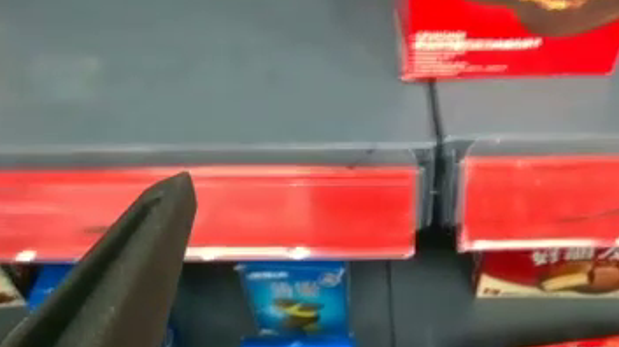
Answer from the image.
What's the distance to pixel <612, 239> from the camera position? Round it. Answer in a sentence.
The depth is 9 inches.
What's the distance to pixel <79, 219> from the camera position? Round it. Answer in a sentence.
The depth is 10 inches.
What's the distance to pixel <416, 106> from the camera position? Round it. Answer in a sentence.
The depth is 10 inches.
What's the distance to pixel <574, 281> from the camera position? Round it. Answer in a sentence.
The depth is 23 inches.
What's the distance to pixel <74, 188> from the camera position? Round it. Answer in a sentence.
The depth is 10 inches.
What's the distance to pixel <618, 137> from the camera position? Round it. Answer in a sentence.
The depth is 9 inches.
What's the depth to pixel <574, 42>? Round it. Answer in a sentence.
The depth is 10 inches.
